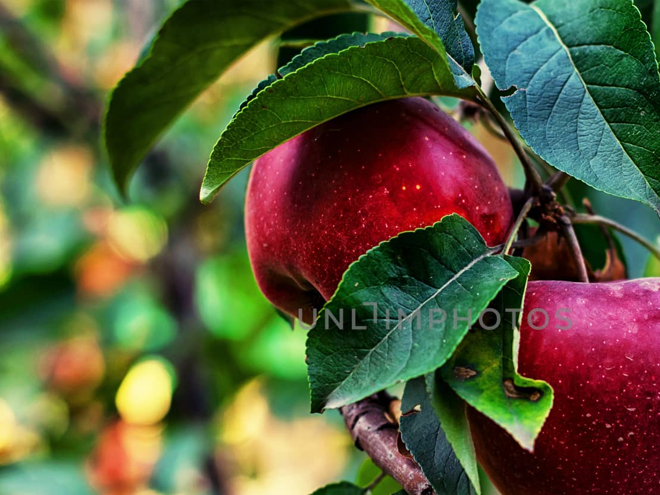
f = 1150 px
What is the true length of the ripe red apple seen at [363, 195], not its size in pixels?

7.4 centimeters.

